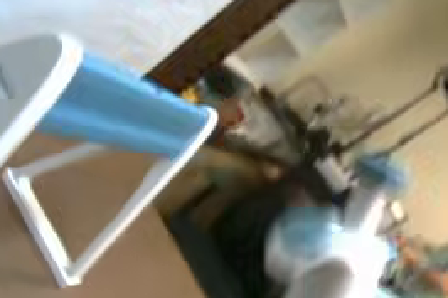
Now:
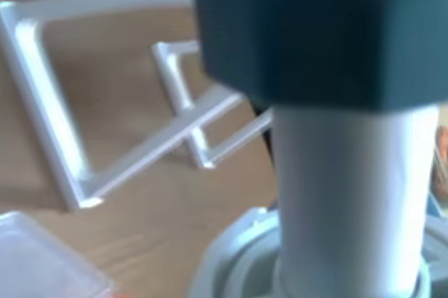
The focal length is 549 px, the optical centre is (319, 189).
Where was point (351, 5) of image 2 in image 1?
moved
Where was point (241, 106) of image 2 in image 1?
[147, 223]
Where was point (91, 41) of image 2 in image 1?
out of view
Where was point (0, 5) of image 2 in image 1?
out of view
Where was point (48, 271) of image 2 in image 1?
out of view
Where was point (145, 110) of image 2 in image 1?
out of view
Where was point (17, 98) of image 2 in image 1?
out of view
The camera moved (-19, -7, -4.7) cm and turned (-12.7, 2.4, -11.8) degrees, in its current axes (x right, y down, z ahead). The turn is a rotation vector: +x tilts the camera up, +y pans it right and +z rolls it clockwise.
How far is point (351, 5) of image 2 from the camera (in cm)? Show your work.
Match in image 1: it moved, so can't triangulate
Depth: about 5.0 cm
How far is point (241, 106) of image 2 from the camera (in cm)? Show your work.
Match in image 1: (147, 223)
Lens distortion: small
Corrected for the turn = (147, 223) rotated by (12.7, -2.4, 11.8) degrees = (127, 61)
Disparity in x = 127 - 241 = -114 px
Pixels from centre = 127 - 319 = -192 px
Depth = (focal length * move right - pixels from centre * move ahead) / disparity = (549 * (-19) - (-192) * (-4.7)) / (-114) = (-10431 - 902.4) / (-114) = -11333.4 / (-114) = 99.4 cm
